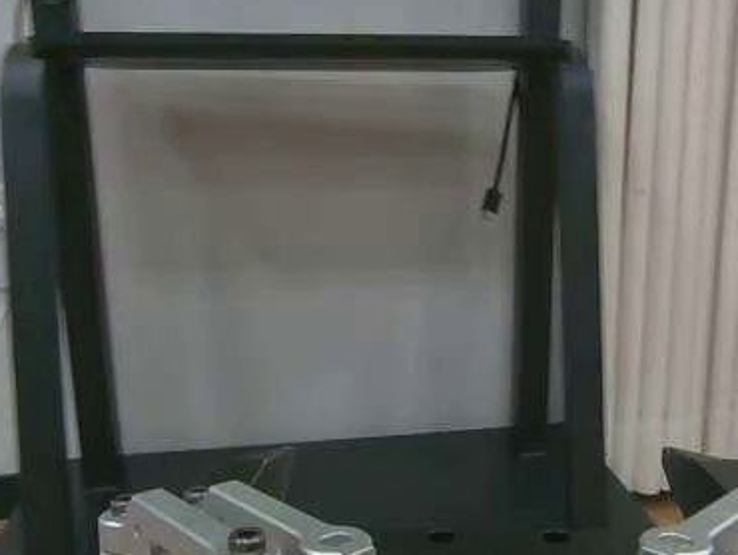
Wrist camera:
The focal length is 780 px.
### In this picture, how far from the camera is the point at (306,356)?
Estimated at 41.6 inches.

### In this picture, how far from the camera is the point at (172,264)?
Estimated at 39.6 inches.

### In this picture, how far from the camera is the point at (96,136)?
Estimated at 37.8 inches.

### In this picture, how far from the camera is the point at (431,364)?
Estimated at 42.6 inches.

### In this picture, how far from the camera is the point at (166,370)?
Estimated at 40.8 inches.

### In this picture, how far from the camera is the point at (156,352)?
Estimated at 40.5 inches.

